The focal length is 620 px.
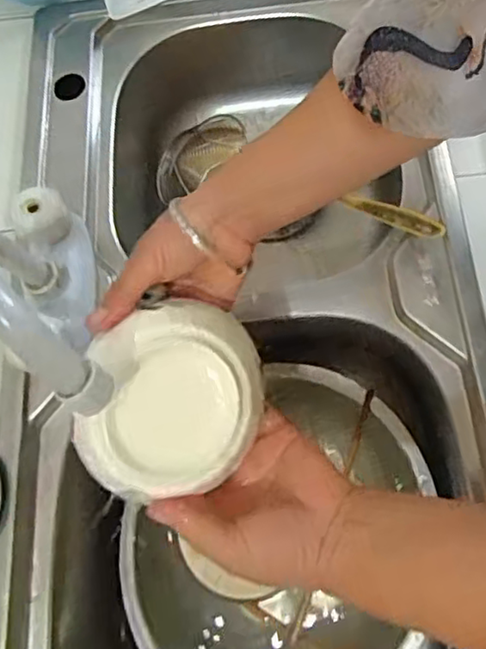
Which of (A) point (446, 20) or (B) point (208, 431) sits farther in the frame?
(B) point (208, 431)

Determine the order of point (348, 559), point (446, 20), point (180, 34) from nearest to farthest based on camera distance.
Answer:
point (446, 20) → point (348, 559) → point (180, 34)

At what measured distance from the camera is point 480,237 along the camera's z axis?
552 mm

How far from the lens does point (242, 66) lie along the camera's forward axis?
0.683 metres

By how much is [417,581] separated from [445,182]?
1.011 feet

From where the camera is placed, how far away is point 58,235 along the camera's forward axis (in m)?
0.541

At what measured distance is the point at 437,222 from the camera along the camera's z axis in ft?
1.718

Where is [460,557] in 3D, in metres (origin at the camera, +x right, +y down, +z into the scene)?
(0.114, 0.111, 0.349)

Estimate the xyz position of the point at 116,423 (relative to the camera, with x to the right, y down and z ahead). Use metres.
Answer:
(-0.066, 0.046, 0.388)

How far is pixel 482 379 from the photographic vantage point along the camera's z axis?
1.676 feet

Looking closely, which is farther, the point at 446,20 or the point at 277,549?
the point at 277,549

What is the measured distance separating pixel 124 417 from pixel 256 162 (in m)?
0.169

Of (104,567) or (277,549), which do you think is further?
(104,567)

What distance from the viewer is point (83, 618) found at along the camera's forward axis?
0.662 m

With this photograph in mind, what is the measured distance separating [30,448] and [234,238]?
26.1 centimetres

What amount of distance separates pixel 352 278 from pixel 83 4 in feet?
1.339

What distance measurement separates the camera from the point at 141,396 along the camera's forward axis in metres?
0.388

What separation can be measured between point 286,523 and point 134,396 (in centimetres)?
11.6

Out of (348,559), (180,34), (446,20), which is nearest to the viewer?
(446,20)

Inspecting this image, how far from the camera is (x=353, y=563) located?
383 mm

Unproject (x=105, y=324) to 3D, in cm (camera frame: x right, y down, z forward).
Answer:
(-8.1, -0.7, 41.3)

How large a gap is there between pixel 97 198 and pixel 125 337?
0.253 metres

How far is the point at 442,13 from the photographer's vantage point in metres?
0.315
